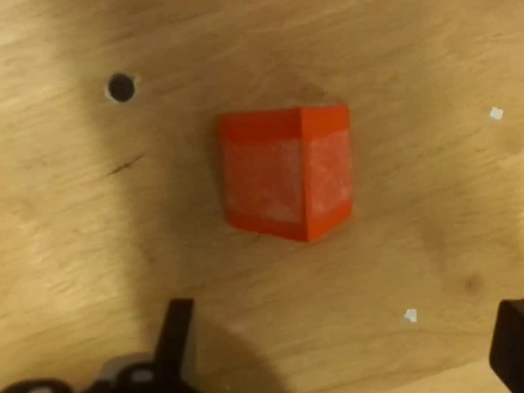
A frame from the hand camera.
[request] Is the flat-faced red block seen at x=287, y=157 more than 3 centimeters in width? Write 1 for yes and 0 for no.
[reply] 1
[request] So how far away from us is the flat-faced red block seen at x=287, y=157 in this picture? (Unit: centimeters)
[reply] 16.7
